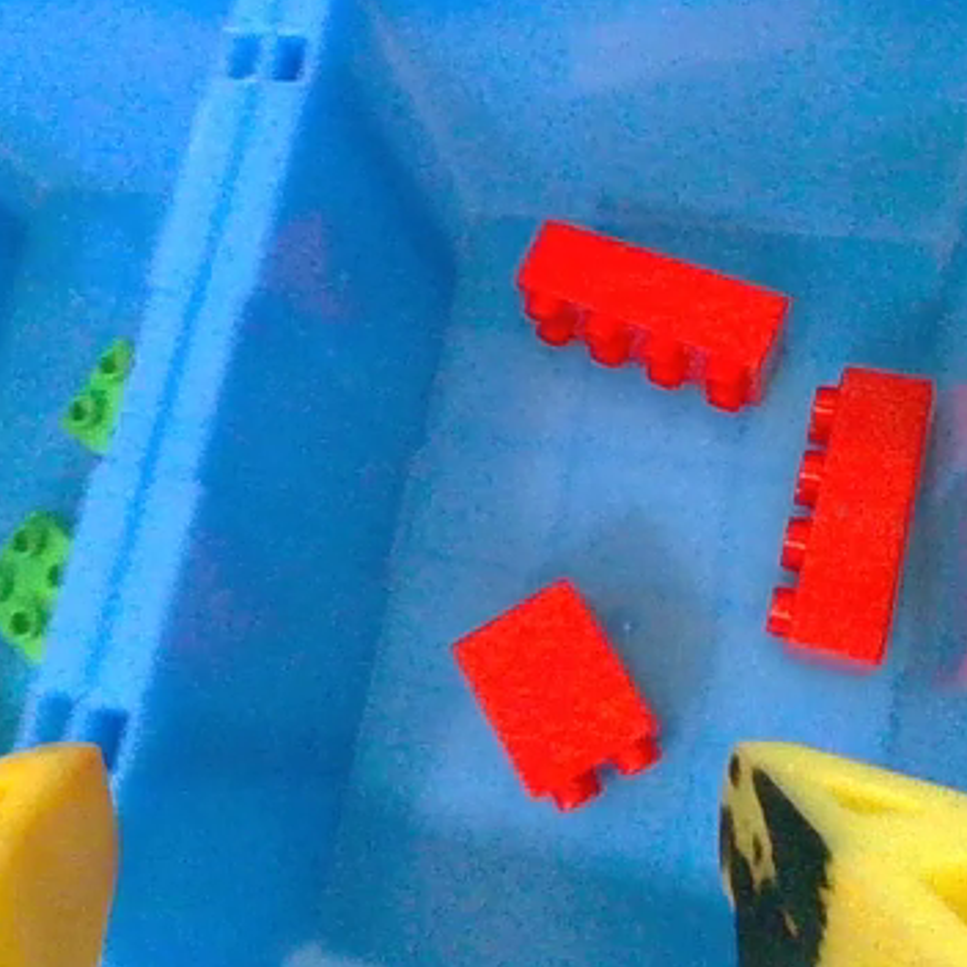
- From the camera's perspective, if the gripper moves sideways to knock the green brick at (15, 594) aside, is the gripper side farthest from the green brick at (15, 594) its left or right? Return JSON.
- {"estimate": "right"}
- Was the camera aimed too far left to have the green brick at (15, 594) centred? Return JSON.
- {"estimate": "no"}
